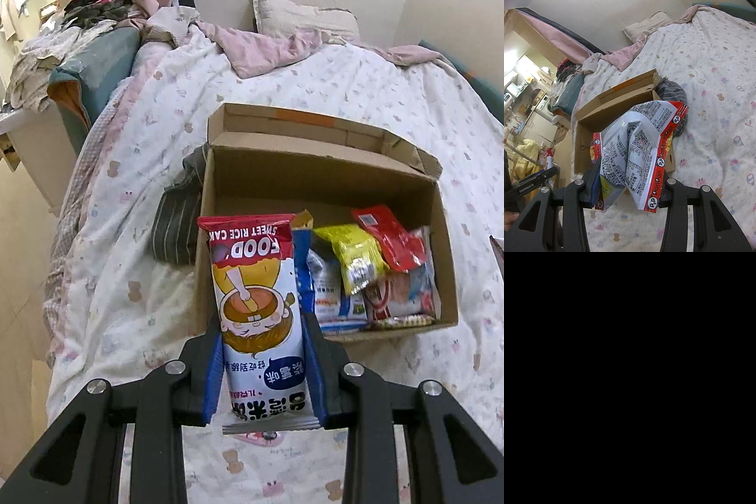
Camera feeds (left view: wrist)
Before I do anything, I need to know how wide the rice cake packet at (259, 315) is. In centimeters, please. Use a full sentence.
From the image, the width of the rice cake packet at (259, 315) is estimated at 3.2 cm.
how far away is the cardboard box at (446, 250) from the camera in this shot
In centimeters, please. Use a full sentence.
The distance between the lens and the cardboard box at (446, 250) is 26.6 cm.
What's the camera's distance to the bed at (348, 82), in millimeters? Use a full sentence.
Looking through the camera, the bed at (348, 82) is about 634 mm away.
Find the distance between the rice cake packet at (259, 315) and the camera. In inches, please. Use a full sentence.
The rice cake packet at (259, 315) has a depth from the camera of 4.0 in.
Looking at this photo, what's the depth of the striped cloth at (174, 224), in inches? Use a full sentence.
In camera coordinates, the striped cloth at (174, 224) has a depth of 12.6 in.
